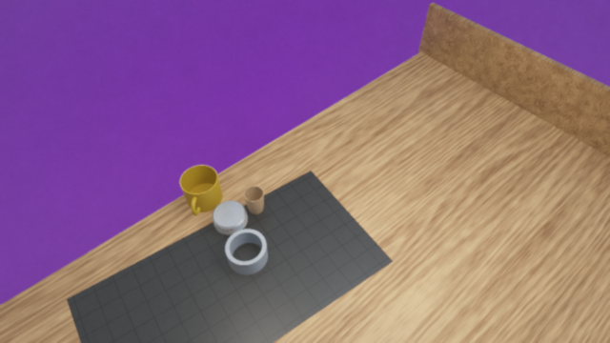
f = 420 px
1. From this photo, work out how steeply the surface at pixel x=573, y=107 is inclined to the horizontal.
90 degrees.
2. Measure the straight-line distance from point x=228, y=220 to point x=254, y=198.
9.9 cm.
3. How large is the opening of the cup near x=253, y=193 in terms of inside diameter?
4.6 cm.
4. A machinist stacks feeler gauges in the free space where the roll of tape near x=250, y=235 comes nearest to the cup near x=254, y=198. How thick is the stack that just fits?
6.8 cm.
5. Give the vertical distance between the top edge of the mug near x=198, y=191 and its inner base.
7.3 cm.
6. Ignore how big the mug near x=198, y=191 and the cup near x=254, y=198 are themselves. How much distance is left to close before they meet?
7.2 cm.
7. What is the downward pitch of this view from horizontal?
50 degrees.
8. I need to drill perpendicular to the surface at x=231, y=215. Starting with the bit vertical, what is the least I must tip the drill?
0 degrees.
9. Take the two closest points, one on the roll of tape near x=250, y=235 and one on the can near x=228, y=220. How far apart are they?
2.3 cm.
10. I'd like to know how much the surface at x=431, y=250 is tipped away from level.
0 degrees.
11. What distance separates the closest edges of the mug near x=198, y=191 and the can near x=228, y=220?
1.8 cm.
